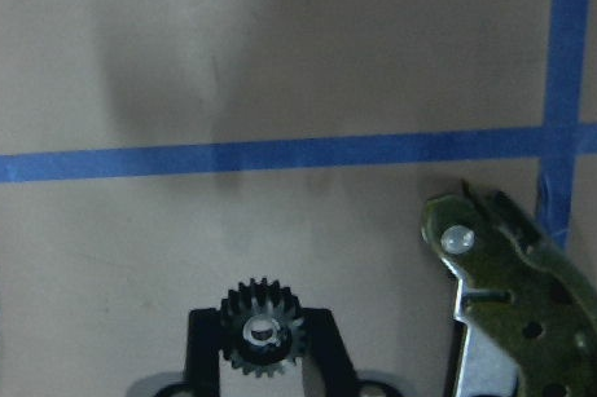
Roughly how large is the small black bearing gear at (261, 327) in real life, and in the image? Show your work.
Real span ≈ 1.9 cm
Edges: (223, 330), (303, 324)
Span in pixels = √((303 − 223)² + (330 − 324)²) = 80 px
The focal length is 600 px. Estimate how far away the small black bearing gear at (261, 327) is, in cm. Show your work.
Depth = focal length × real span ÷ span in pixels = 600 × 1.9 ÷ 80 = 14.2 cm
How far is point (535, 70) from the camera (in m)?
0.17
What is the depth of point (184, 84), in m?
0.18
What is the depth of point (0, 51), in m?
0.18
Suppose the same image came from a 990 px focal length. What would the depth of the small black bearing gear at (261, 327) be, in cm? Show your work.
Depth = focal length × real span ÷ span in pixels = 990 × 1.9 ÷ 80 = 23.5 cm
